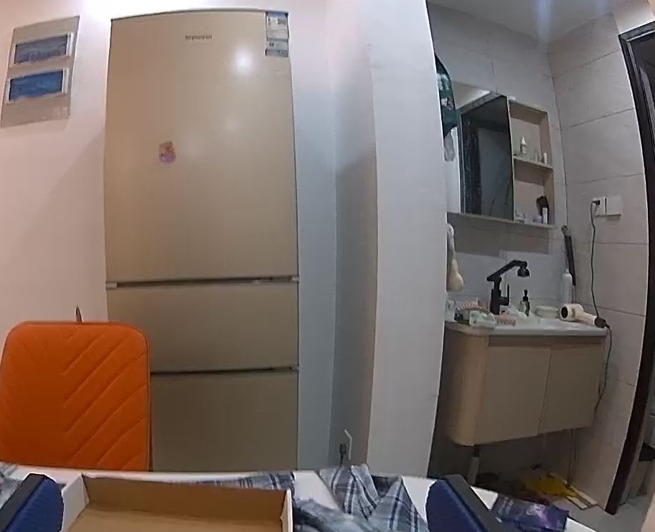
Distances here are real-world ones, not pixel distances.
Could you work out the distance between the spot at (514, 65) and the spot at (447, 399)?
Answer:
168 cm
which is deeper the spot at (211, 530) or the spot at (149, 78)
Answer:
The spot at (149, 78)
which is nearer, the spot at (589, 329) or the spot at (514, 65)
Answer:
The spot at (589, 329)
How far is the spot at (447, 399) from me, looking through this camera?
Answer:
147 cm
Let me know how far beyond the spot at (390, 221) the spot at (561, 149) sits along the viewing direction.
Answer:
69 cm
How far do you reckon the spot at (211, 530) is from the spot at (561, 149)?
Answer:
230 cm
